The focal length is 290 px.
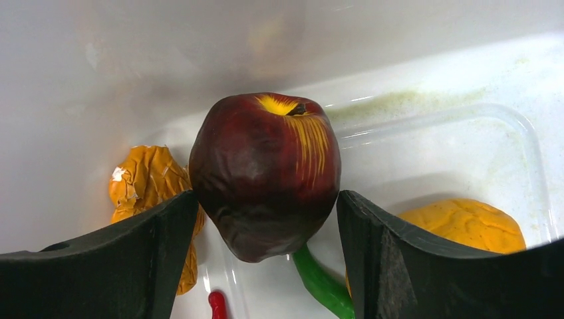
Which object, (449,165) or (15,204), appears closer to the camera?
(449,165)

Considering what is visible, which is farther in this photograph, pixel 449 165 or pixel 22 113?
pixel 22 113

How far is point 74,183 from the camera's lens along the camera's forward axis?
7.95 inches

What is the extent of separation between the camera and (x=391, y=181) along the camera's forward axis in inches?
6.93

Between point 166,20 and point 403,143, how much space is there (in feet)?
0.55

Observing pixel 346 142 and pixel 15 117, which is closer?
pixel 346 142

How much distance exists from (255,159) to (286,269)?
0.10 meters

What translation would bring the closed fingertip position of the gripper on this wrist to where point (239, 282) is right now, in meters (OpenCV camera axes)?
(-0.021, 0.063, 0.043)

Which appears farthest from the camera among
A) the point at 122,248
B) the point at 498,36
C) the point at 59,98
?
the point at 59,98

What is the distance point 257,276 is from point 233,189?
10.0 cm

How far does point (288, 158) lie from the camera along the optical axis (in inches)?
4.49

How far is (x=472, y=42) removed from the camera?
0.530 ft

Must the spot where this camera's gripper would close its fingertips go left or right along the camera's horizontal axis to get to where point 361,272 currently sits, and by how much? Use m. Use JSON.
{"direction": "right", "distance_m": 0.035}

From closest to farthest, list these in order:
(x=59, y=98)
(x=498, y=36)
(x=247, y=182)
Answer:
(x=247, y=182) → (x=498, y=36) → (x=59, y=98)

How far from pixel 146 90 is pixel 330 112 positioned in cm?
12.1

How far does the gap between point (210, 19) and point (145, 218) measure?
13.7 cm

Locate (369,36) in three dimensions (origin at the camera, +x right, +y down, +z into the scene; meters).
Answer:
(0.052, -0.074, 0.170)

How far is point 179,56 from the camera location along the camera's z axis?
0.18m

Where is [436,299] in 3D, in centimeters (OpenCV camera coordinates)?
(3.1, 2.8, 5.8)

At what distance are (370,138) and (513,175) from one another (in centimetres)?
8.5

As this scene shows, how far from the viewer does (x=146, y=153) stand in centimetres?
15.5

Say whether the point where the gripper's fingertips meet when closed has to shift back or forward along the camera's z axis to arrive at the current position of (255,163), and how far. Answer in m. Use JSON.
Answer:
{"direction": "back", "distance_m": 0.037}

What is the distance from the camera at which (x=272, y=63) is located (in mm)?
178

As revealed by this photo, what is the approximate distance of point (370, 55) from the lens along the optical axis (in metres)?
0.17

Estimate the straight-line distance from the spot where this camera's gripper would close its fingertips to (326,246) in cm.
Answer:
6.1

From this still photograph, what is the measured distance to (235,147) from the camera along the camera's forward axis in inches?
4.50

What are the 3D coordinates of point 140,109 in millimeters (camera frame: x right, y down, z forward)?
(-95, -36, 192)
